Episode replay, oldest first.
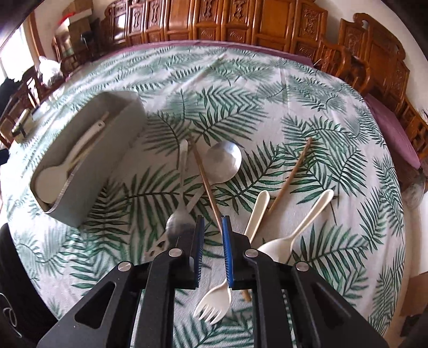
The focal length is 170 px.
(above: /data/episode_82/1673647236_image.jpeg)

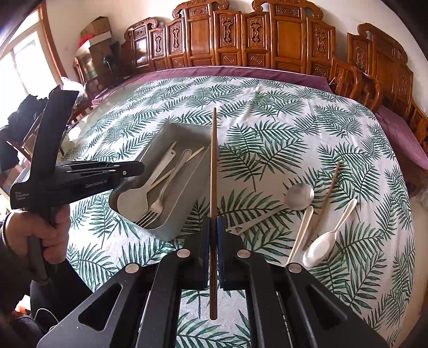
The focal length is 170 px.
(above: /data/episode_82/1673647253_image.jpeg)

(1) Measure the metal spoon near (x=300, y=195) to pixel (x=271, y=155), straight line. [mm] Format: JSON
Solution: {"estimate_mm": 109}
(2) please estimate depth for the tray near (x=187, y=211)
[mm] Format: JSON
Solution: {"estimate_mm": 247}
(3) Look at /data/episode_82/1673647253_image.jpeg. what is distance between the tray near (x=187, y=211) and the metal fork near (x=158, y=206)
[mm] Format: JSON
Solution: {"estimate_mm": 58}
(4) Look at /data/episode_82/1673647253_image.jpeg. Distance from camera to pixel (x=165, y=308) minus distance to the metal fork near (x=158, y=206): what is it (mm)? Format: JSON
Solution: {"estimate_mm": -221}
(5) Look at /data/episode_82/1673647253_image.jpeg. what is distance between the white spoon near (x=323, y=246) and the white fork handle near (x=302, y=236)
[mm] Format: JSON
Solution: {"estimate_mm": 39}
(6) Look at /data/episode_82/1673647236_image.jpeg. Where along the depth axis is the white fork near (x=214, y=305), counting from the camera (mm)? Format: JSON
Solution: {"estimate_mm": 111}
